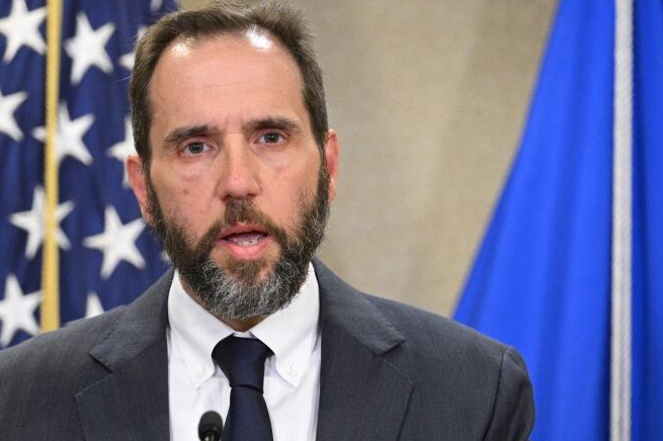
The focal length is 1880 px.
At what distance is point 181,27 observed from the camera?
11.8ft

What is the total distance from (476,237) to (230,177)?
290cm

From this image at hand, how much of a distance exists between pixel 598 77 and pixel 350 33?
1.17 m

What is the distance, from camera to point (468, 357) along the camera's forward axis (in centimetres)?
359

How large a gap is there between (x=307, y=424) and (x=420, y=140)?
107 inches

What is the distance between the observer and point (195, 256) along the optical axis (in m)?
3.29

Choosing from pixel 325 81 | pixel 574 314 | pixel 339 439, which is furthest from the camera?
pixel 325 81

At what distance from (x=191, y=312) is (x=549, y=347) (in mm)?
1745

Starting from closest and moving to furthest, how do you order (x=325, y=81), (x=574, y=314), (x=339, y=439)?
(x=339, y=439)
(x=574, y=314)
(x=325, y=81)

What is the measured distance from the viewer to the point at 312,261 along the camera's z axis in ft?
12.8

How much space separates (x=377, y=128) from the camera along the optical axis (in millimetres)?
6022

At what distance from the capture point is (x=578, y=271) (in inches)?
196

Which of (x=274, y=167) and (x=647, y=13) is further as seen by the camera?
(x=647, y=13)

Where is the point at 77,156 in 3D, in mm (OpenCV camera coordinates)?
(-699, -177, 5176)

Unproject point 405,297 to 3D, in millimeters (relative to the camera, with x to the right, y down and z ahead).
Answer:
(236, 248, 6026)

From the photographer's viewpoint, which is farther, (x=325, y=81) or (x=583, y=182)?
(x=325, y=81)

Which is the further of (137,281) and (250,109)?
(137,281)

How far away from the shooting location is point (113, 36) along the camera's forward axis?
536 centimetres

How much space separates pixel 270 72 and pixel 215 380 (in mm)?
579

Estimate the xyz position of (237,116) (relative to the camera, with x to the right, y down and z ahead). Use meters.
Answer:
(-0.17, -0.18, 3.34)

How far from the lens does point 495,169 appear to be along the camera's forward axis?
19.7 feet

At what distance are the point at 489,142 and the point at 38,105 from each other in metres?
1.56

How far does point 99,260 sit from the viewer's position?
5161mm
